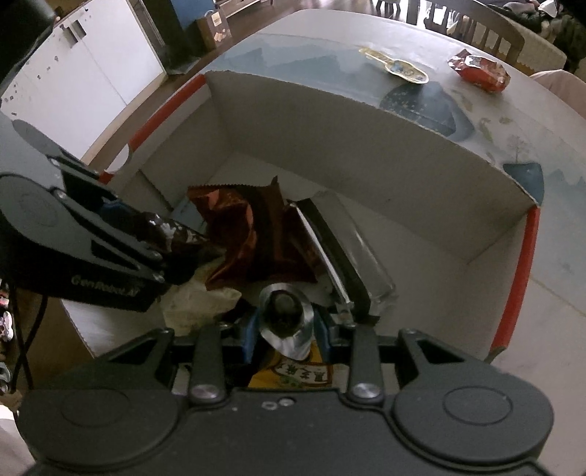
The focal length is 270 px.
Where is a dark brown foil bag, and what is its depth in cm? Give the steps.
Position in the image: (245, 217)
Edges: (244, 185), (256, 281)
Size in the image = sqrt((256 - 244)^2 + (281 - 185)^2) = 97 px
Physical size ≈ 7.4 cm
Depth = focal length * physical size / size in the image = 270 * 7.4 / 97 = 20.6 cm
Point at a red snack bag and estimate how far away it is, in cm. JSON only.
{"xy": [483, 71], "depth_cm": 26.9}
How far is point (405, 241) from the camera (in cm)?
22.5
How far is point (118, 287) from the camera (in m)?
0.092
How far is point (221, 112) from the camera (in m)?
0.237
